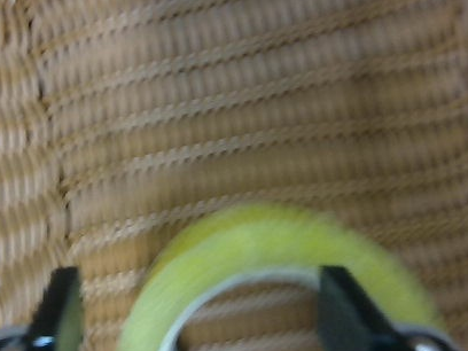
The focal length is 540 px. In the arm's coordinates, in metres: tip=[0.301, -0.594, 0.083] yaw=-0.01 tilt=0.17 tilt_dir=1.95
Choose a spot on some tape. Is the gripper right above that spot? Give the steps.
Tape: pixel (244, 244)
Where the gripper would land: (201, 286)
Gap right in the picture ≈ 0.013 m
Gap up in the picture ≈ 0.012 m
Picture right, in the arm's axes = (cos(yaw), sin(yaw)) = (cos(-0.01), sin(-0.01)) = (1.000, -0.010)
Picture up, in the arm's axes = (-sin(yaw), cos(yaw)) = (0.010, 1.000)
Move = gap right * picture right + gap up * picture up = 0.013 * (1.000, -0.010) + 0.012 * (0.010, 1.000) = (0.013, 0.012) m
New position = tip + move = (0.301, -0.594) + (0.013, 0.012) = (0.314, -0.582) m
Distance to move = sqrt(0.013^2 + 0.012^2) = 0.018 m
Lined up (within 0.02 m)? 0.018 < 0.02, so yes
